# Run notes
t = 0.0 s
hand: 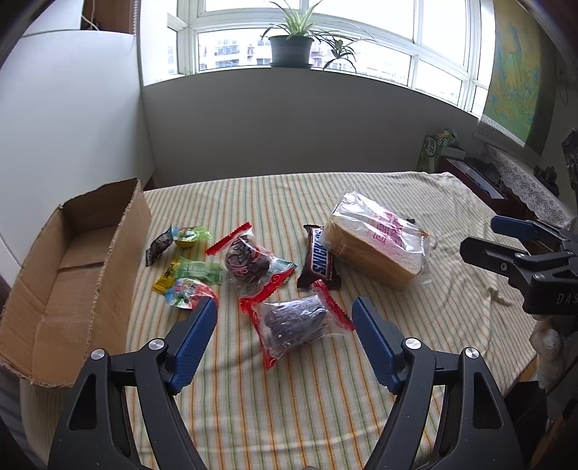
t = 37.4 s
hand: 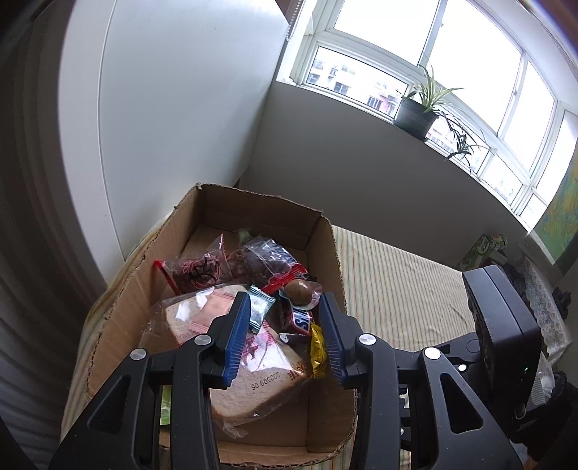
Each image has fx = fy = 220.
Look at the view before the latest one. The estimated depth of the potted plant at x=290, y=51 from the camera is 0.510 m.
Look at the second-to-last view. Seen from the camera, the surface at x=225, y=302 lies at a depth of 0.190 m.
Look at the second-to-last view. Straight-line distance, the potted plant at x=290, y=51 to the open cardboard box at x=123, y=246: 0.707 m.
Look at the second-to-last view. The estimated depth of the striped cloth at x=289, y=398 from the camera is 0.129 m.
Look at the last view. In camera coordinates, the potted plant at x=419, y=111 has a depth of 0.537 m.
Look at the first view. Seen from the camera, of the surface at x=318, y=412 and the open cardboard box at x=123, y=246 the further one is the open cardboard box at x=123, y=246.
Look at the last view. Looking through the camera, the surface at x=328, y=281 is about 0.214 m away.
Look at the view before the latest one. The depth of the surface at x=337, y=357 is 0.152 m.
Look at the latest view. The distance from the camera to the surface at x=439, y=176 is 0.655 m.
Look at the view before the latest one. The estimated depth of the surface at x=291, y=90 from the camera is 0.594 m.
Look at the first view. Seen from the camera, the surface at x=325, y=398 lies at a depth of 0.128 m.
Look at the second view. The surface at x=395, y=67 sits 0.941 m from the camera.
